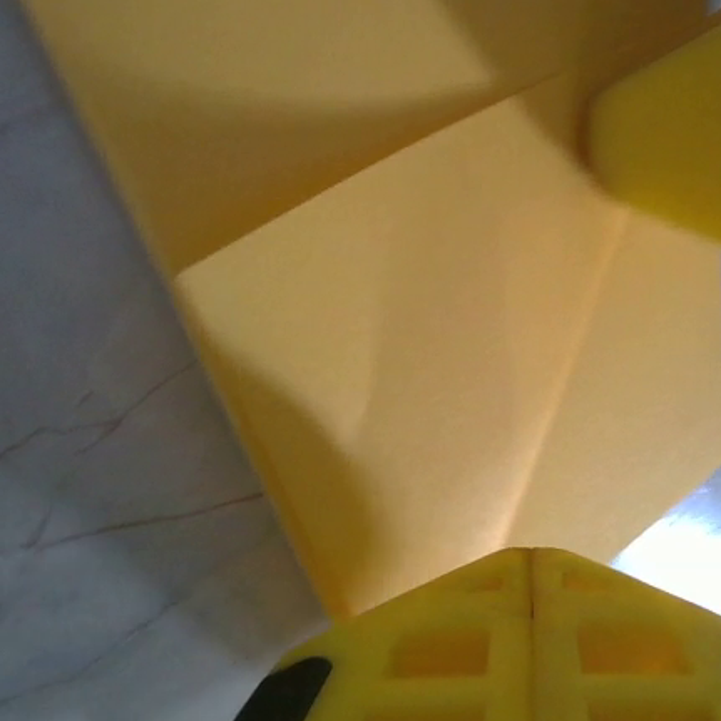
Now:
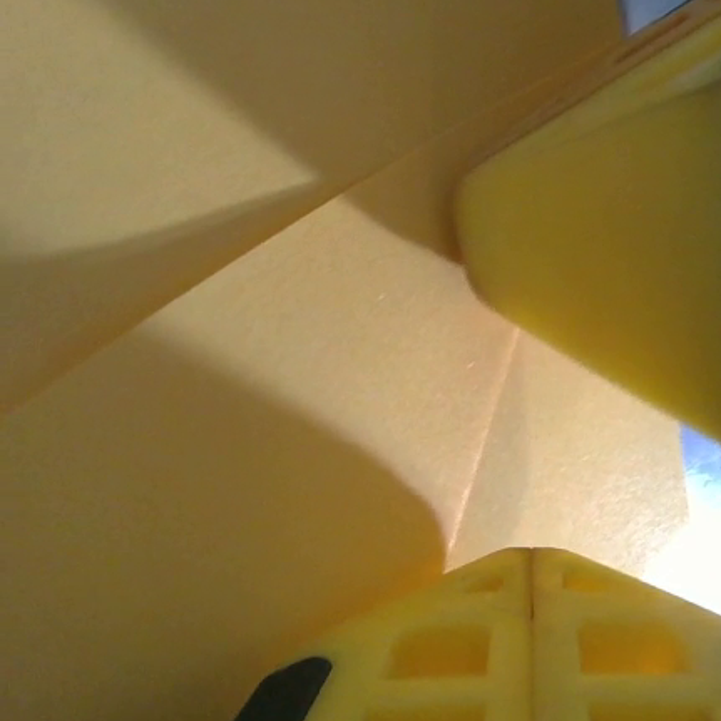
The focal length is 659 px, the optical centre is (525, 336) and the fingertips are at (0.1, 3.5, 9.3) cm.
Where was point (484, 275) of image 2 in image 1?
[609, 168]
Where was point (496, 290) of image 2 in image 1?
[618, 177]
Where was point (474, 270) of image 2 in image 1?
[600, 168]
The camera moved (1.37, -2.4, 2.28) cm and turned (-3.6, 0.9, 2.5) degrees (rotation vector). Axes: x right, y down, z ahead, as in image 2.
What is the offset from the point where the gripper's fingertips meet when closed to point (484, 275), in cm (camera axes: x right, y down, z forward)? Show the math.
Same point in image 1: (609, 168)
Lens distortion: small
Without the rotation = (609, 168) rotated by (3.6, -0.9, -2.5) degrees = (592, 120)
Shift in y = 120 - 275 = -155 px
Pixels from centre = 120 - 336 = -216 px
Depth = (focal length * move down - pixels from centre * move ahead) / shift = (659 * (-2.4) - (-216) * 2.28) / (-155) = (-1581.6 - (-492.48)) / (-155) = -1089.12 / (-155) = 7.0 cm
Right of the camera = (x - centre x) * depth / focal length = (484 - 525) * 7.0 / 659 = -0.4 cm
Down from the camera = (y - centre y) * depth / focal length = (275 - 336) * 7.0 / 659 = -0.6 cm
From the fingertips = (right, down, depth) - fingertips = (-0.4, -0.6, 7.0) - (0.1, 3.5, 9.3) = (-0.5, -4.1, -2.3) cm
Would the fingertips close on that exact spot? no
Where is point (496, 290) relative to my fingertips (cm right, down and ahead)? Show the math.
Same point in image 1: (618, 177)
Lens distortion: small
Without the rotation = (618, 177) rotated by (3.6, -0.9, -2.5) degrees = (601, 129)
Shift in y = 129 - 290 = -161 px
Pixels from centre = 129 - 336 = -207 px
Depth = (focal length * move down - pixels from centre * move ahead) / shift = (659 * (-2.4) - (-207) * 2.28) / (-161) = (-1581.6 - (-471.96)) / (-161) = -1109.64 / (-161) = 6.9 cm
Right of the camera = (x - centre x) * depth / focal length = (496 - 525) * 6.9 / 659 = -0.3 cm
Down from the camera = (y - centre y) * depth / focal length = (290 - 336) * 6.9 / 659 = -0.5 cm
From the fingertips = (right, down, depth) - fingertips = (-0.3, -0.5, 6.9) - (0.1, 3.5, 9.3) = (-0.4, -4.0, -2.4) cm
Would the fingertips close on that exact spot? no
